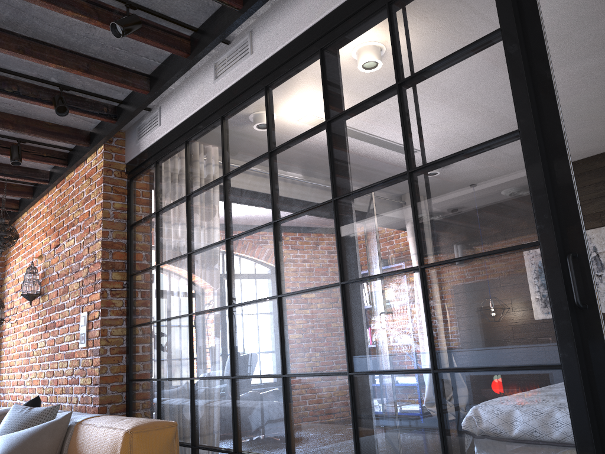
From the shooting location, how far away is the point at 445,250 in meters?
1.89

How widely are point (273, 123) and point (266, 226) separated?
0.54 meters

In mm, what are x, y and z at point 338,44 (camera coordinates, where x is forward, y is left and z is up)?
(2425, -168, 859)

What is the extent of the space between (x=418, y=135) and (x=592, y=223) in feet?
14.2

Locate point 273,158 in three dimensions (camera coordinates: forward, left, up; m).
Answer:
(2.71, 0.15, 0.37)

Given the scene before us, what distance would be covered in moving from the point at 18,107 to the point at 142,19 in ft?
4.73

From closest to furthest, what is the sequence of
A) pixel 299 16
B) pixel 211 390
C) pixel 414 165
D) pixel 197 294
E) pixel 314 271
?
pixel 414 165 → pixel 314 271 → pixel 299 16 → pixel 211 390 → pixel 197 294

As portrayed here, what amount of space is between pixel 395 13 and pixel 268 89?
2.82 feet

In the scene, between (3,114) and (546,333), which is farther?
(3,114)

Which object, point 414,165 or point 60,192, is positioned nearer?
point 414,165

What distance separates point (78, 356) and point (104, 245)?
874mm

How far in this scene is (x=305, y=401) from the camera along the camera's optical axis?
7.71 feet

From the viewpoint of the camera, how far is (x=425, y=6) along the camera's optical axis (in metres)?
2.07

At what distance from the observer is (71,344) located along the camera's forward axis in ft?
13.4

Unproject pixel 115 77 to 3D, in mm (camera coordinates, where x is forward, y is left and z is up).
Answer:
(3210, 1146, 938)

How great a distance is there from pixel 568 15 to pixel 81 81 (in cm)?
303

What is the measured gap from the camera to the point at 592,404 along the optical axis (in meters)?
1.50

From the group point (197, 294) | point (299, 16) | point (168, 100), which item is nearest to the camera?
point (299, 16)

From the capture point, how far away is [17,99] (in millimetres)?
3322

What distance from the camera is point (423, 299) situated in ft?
6.29

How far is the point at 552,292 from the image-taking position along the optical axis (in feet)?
5.18

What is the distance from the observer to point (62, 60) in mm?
3009

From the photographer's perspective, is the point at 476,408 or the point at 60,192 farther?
the point at 60,192
